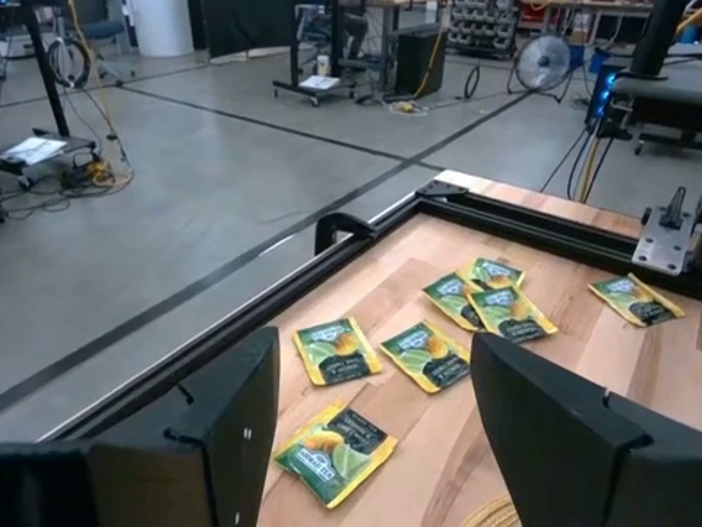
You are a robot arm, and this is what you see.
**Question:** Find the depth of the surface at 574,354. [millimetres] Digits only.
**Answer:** 456

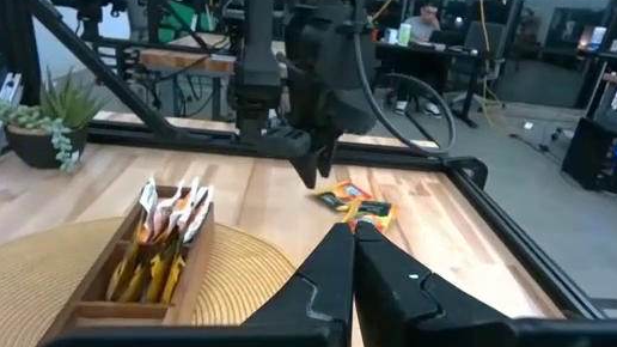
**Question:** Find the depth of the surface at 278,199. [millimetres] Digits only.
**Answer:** 559

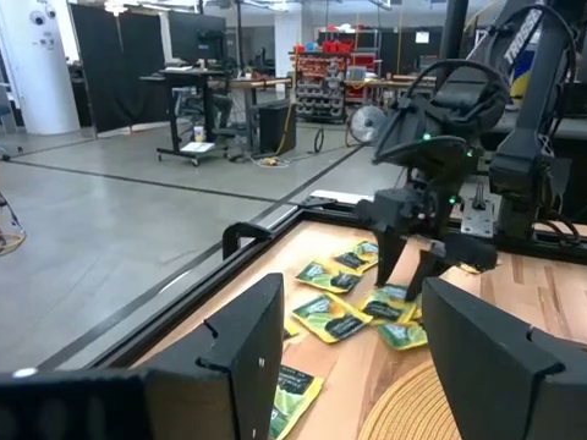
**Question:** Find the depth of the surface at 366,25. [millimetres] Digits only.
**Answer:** 5287

